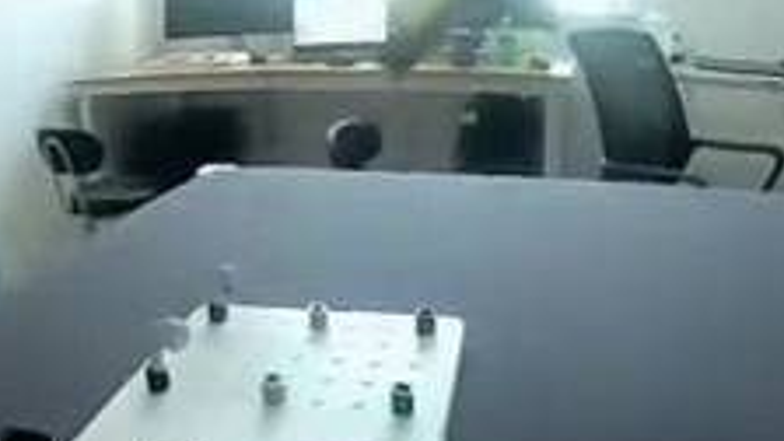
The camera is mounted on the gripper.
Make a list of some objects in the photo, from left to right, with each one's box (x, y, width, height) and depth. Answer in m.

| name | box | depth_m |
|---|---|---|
| black office chair | [35, 126, 126, 105] | 1.891 |
| wooden desk | [66, 60, 526, 115] | 2.125 |
| black office chair | [326, 119, 56, 53] | 1.934 |

